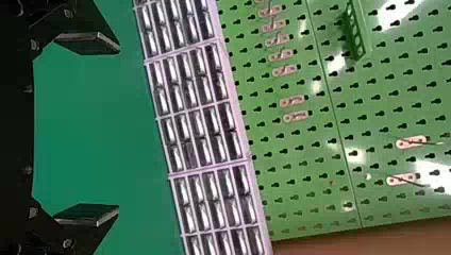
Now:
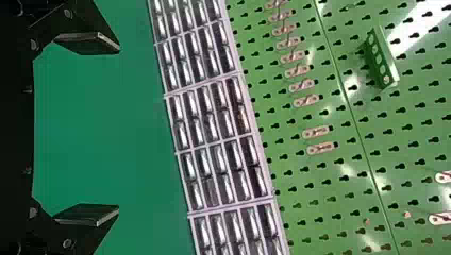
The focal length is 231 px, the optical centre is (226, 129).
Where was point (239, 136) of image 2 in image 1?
[217, 102]
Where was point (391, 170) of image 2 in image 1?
[358, 137]
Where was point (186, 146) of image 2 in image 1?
[166, 111]
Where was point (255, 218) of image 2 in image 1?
[230, 178]
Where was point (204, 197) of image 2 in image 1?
[184, 159]
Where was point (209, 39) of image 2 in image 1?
[188, 5]
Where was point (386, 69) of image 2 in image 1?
[360, 40]
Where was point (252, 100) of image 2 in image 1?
[233, 69]
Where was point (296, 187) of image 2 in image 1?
[271, 152]
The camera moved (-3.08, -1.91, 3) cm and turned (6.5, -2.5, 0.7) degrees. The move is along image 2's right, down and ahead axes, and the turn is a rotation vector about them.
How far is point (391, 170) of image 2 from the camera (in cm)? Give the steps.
In image 1: (358, 137)
Lens distortion: small
Corrected for the turn = (358, 137) rotated by (-6.5, 2.5, -0.7) degrees = (373, 162)
Parallax in x = 373 − 391 = -18 px
Pixels from centre = 373 − 226 = 147 px
Depth = (focal length × move right − pixels from centre × move ahead) / parallax = (231 × (-3.08) − 147 × 3) / (-18) = (-711.48 − 441) / (-18) = -1152.48 / (-18) = 64.0 cm
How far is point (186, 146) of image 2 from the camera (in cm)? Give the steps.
In image 1: (166, 111)
Lens distortion: small
Corrected for the turn = (166, 111) rotated by (-6.5, 2.5, -0.7) degrees = (177, 138)
Parallax in x = 177 − 186 = -9 px, too small to triangulate
Depth ≈ 60.9 cm
